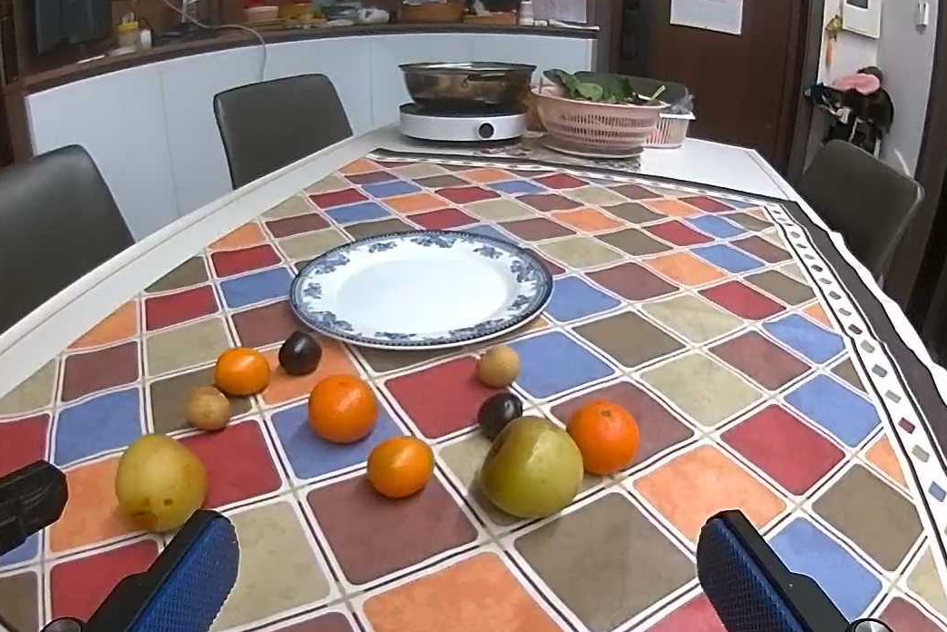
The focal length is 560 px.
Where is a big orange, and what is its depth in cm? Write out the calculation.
Position in the image: (341, 404)
Edges: (307, 409), (377, 409)
Size in pixels = 377 - 307 = 70 px
Physical size ≈ 3.9 cm
Distance from the camera = focal length * physical size / size in pixels = 560 * 3.9 / 70 = 31.2 cm
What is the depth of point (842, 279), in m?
0.532
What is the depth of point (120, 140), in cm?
100.3
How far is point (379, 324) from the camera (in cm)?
41.6
